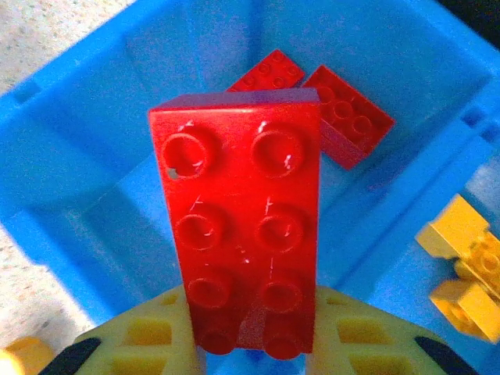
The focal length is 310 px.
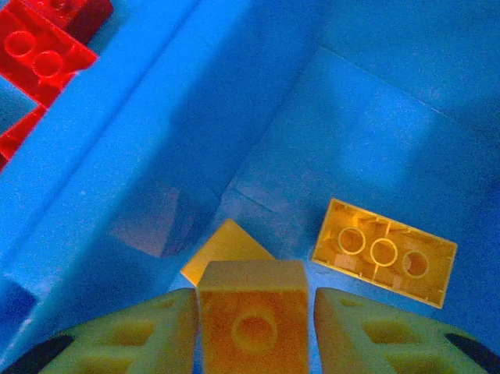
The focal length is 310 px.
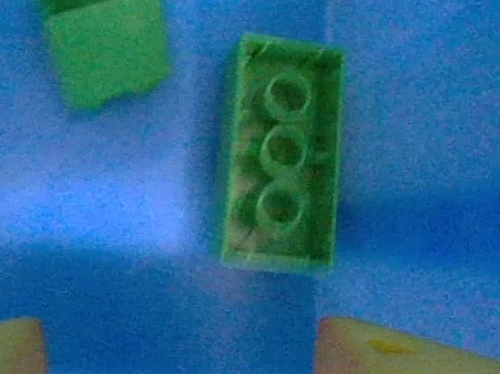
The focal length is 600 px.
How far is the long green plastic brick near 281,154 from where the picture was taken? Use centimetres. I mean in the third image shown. 17.5
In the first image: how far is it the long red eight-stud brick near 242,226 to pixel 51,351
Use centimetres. 22.2
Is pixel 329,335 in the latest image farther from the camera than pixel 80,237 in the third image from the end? no
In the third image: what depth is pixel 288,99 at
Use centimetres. 17.8
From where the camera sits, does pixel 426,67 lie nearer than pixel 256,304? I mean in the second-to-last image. no
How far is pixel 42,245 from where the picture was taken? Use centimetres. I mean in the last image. 17.1
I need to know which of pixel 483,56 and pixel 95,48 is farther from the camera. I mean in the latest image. pixel 95,48
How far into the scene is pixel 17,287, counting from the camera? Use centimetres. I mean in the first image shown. 21.6
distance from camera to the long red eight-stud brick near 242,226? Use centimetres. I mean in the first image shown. 6.4
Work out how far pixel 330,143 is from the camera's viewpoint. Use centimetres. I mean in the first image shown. 22.0
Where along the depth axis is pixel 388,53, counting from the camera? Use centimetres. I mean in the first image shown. 17.5
